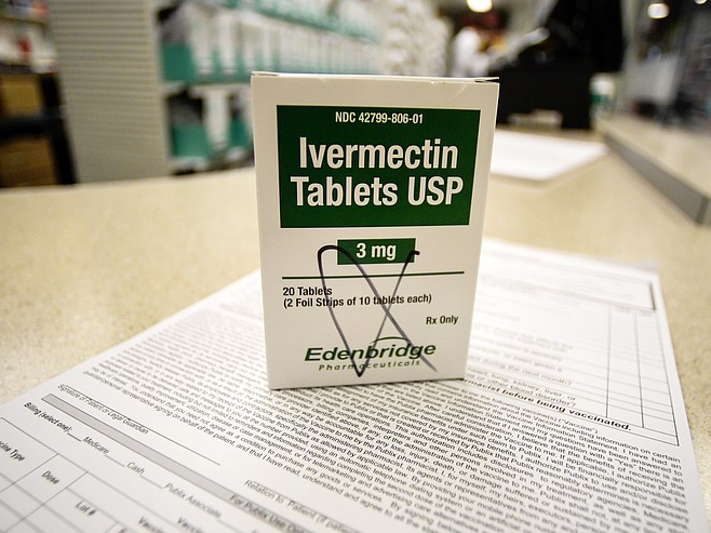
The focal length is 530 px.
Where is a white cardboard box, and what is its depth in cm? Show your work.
Pixel: (369, 223)
Edge pixels: (358, 383), (379, 78)
Apparent size = sqrt((379 - 358)^2 + (383 - 78)^2) = 306 px
Physical size: about 10.1 cm
Distance = focal length * physical size / apparent size = 530 * 10.1 / 306 = 17.5 cm
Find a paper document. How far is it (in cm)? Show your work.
Pixel: (539, 155)
Edge pixels: (493, 156), (605, 154)
Apparent size = sqrt((605 - 493)^2 + (156 - 154)^2) = 112 px
Physical size: about 13.1 cm
Distance = focal length * physical size / apparent size = 530 * 13.1 / 112 = 62.0 cm
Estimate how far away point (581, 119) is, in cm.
86.4
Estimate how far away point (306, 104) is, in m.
0.158
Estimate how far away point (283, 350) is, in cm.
18.4
